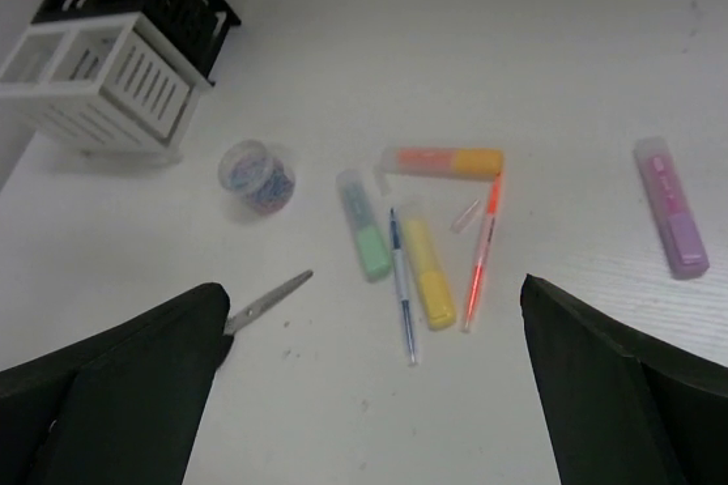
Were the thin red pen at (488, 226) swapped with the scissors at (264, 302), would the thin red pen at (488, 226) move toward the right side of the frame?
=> No.
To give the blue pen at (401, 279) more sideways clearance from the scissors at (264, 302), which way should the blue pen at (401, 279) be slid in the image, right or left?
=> Right.
